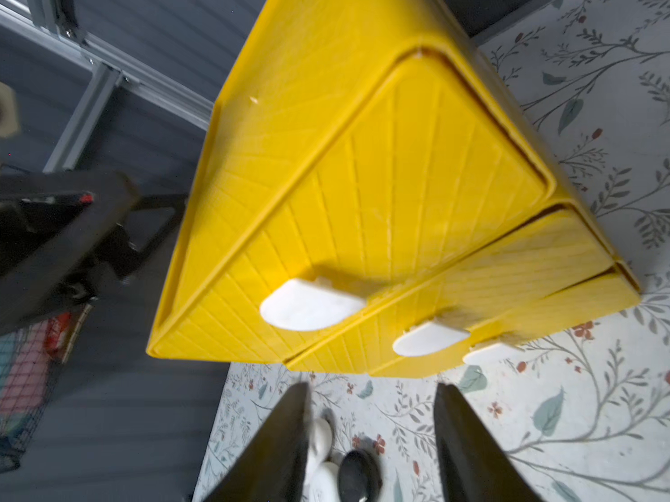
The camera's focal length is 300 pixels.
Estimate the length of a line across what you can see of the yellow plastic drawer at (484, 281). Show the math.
Actual size: about 17.8 cm
Edges: (288, 366), (593, 234)
Size in pixels = sqrt((593 - 288)^2 + (366 - 234)^2) = 332 px
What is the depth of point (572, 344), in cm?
21.0
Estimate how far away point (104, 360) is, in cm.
54.8
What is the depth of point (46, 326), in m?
0.406
